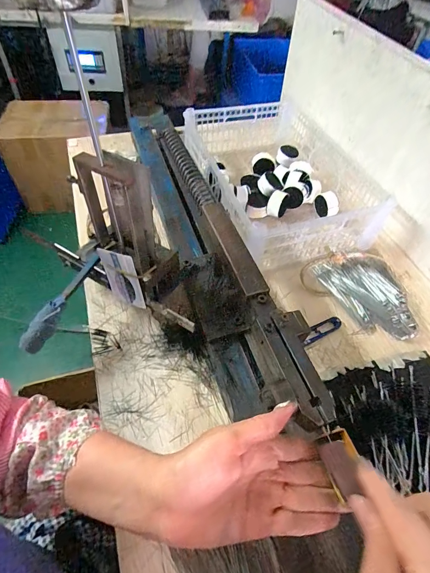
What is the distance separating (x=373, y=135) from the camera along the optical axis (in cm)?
64.1

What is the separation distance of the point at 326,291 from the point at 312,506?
365 millimetres

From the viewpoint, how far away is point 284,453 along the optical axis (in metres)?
0.264

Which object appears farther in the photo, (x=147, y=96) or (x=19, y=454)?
(x=147, y=96)

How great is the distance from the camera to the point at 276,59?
6.040ft

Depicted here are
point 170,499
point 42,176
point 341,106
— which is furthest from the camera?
point 42,176

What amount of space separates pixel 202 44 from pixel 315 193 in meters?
1.376

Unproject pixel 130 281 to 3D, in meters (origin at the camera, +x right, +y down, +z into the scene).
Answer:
(-0.106, -0.006, 0.404)

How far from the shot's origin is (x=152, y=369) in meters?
0.466

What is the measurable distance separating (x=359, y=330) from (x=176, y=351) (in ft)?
0.972

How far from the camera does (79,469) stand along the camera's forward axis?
0.265 m

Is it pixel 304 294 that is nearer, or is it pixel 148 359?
pixel 148 359

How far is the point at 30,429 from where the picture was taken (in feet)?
0.915

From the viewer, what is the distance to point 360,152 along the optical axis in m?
0.686

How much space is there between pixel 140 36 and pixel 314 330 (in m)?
1.899

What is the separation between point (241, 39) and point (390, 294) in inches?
69.60

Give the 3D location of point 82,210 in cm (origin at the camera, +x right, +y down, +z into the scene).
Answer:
(-30.1, -17.3, 73.4)

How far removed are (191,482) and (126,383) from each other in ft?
0.806

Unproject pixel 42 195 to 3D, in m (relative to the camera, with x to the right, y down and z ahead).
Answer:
(-0.887, -0.467, 1.657)

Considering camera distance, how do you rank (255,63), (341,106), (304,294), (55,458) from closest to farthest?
(55,458) → (304,294) → (341,106) → (255,63)

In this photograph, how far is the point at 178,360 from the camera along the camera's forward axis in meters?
0.476

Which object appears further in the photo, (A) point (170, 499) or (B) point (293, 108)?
(B) point (293, 108)

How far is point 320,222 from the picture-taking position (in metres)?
0.526
